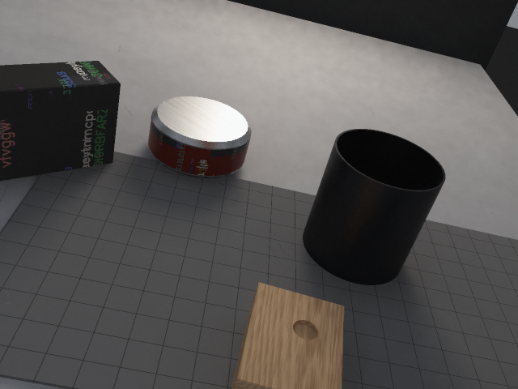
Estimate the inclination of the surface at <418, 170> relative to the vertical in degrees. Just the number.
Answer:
0
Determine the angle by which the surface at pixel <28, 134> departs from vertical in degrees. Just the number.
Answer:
0
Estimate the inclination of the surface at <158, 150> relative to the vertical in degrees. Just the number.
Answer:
0
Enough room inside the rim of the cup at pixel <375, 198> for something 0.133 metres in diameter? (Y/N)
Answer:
N.
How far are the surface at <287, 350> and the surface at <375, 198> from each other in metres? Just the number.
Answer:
0.119
